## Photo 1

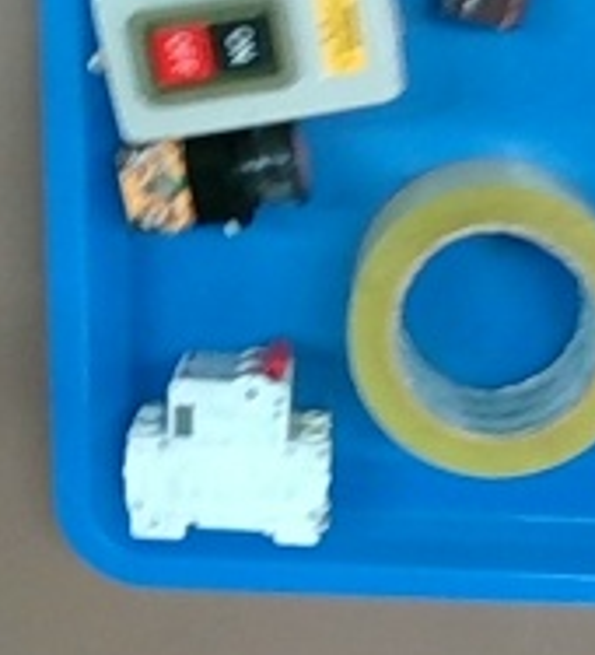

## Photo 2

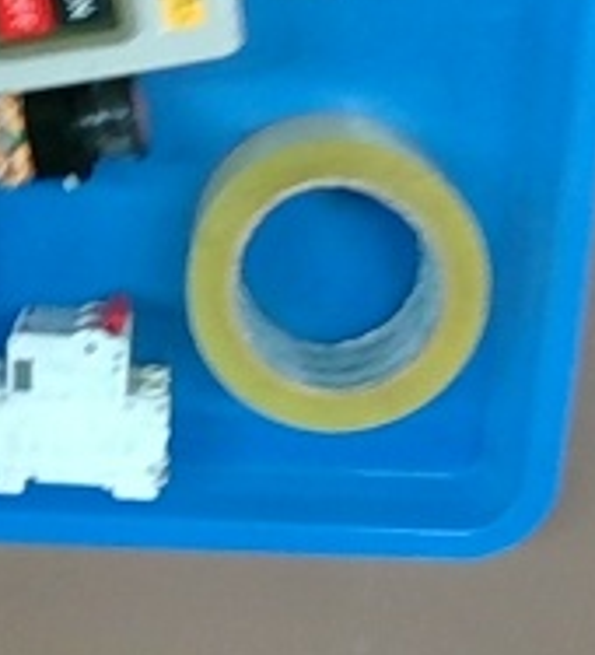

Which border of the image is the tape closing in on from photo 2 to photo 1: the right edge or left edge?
right edge
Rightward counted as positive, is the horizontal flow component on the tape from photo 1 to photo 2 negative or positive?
negative
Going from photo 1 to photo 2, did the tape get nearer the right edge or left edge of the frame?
left edge
